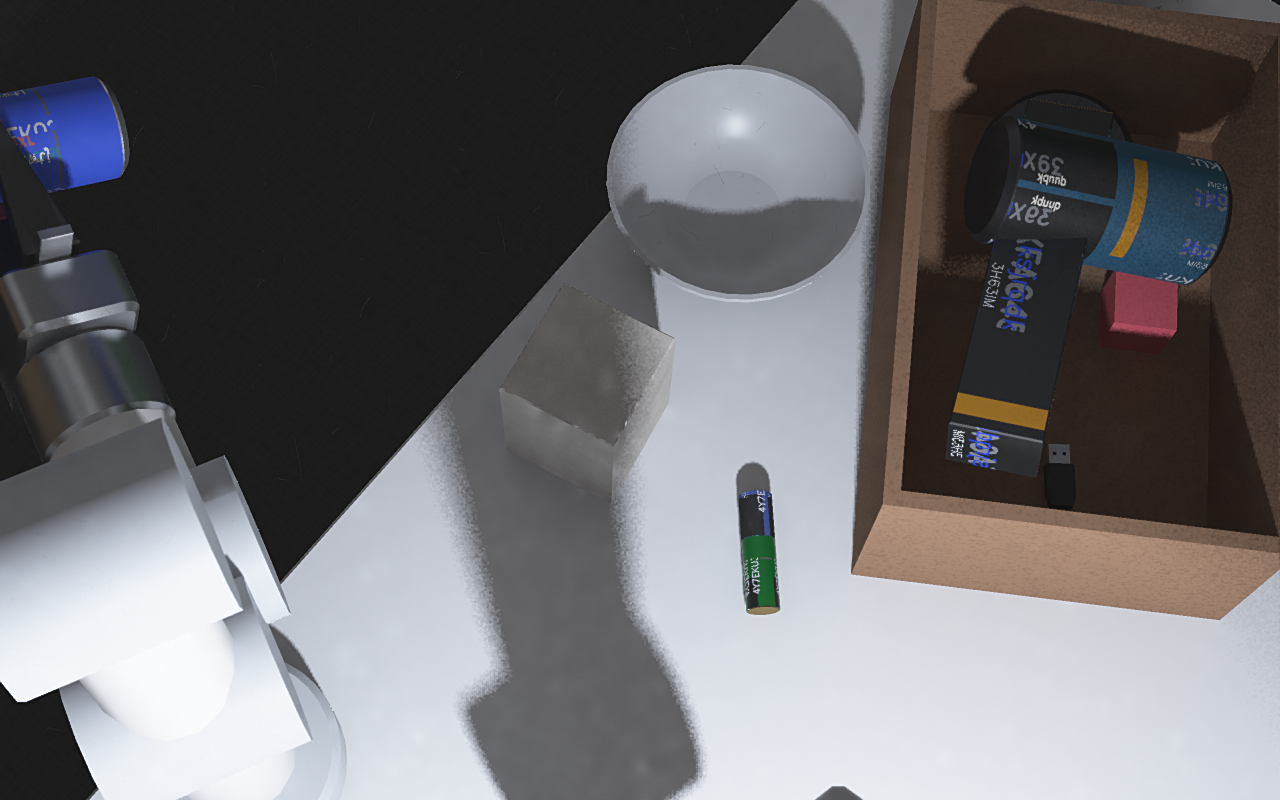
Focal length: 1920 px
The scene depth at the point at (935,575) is 102.2 centimeters.
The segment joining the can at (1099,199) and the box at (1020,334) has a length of 8.2 centimeters.
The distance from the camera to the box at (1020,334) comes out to 94.2 centimeters.
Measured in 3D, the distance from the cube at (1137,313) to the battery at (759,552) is 25.0 centimeters.
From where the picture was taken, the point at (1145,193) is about 96.2 centimeters away.
